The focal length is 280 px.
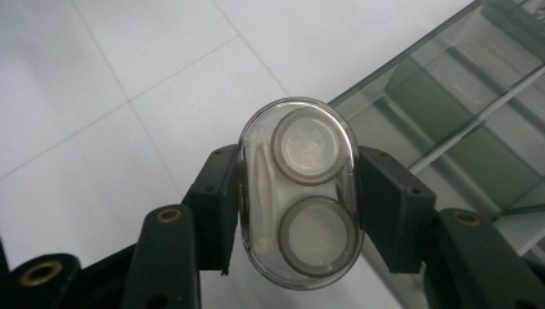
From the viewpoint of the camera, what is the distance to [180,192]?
17.2 centimetres

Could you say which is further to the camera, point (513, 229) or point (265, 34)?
point (265, 34)

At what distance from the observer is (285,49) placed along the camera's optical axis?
7.78 inches

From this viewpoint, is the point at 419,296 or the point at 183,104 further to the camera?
the point at 183,104

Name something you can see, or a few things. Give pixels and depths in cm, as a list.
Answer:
- oval case [300,193]: 7.9 cm

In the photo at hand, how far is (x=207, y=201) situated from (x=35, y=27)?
256 millimetres

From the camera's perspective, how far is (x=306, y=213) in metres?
0.078

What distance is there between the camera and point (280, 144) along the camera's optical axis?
0.262 ft

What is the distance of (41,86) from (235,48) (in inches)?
5.73

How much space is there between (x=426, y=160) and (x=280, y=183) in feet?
0.400

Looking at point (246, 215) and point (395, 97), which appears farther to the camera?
point (395, 97)

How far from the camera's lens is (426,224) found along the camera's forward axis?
0.223ft

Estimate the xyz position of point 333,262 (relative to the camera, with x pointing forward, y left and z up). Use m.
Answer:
(0.076, -0.017, -0.029)

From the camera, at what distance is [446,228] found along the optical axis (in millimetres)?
61

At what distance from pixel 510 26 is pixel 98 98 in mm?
264

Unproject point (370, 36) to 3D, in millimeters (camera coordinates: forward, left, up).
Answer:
(196, -70, 82)

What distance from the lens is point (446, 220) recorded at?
0.208 ft

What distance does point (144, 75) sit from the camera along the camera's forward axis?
0.200 m
